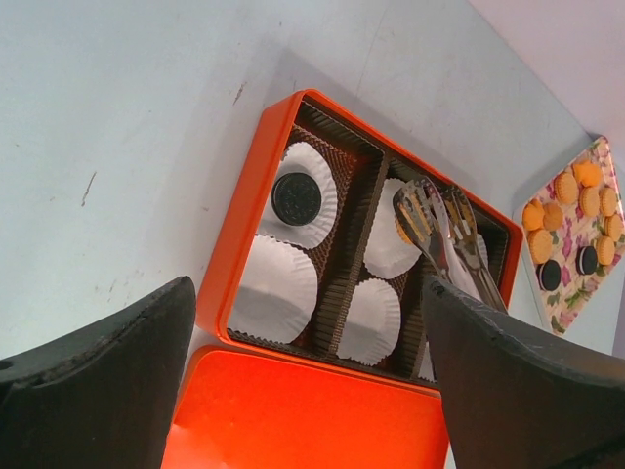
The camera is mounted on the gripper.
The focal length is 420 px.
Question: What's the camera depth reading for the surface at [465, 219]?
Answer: about 40.8 cm

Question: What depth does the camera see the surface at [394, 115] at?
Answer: about 44.3 cm

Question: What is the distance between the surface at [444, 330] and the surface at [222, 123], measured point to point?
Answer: about 27.1 cm

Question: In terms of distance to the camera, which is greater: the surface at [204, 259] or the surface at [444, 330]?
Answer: the surface at [204, 259]

